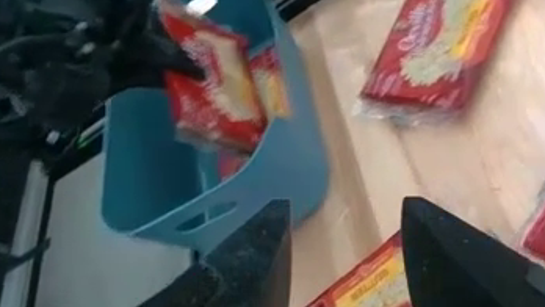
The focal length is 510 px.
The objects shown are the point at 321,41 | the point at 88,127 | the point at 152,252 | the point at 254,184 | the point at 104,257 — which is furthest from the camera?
the point at 104,257

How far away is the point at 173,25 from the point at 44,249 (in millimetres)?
2194

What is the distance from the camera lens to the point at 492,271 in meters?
0.070

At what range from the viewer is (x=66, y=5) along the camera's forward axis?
0.341 metres

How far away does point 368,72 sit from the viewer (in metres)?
0.487

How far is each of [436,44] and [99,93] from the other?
0.913ft

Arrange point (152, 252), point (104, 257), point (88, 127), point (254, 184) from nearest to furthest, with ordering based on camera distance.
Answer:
point (254, 184) → point (88, 127) → point (152, 252) → point (104, 257)

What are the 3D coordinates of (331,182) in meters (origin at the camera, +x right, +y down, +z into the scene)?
(0.054, 0.026, 0.459)

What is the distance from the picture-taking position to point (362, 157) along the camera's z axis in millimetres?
448

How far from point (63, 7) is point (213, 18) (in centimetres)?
24.2

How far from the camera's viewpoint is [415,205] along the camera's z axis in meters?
0.101

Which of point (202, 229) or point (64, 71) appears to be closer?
point (64, 71)

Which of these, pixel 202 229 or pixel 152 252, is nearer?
pixel 202 229

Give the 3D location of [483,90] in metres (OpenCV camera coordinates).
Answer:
(0.173, -0.052, 0.403)

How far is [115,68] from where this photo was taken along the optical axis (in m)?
0.386

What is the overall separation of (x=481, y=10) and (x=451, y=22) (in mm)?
26

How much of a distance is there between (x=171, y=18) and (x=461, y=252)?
395mm

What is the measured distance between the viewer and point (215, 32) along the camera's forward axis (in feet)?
1.541

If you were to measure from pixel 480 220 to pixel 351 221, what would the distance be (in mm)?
106

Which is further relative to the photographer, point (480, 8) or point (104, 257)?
point (104, 257)

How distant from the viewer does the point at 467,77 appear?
400 millimetres

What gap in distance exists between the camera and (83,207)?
228.5 cm

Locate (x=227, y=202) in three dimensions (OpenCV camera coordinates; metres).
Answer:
(-0.033, 0.038, 0.394)
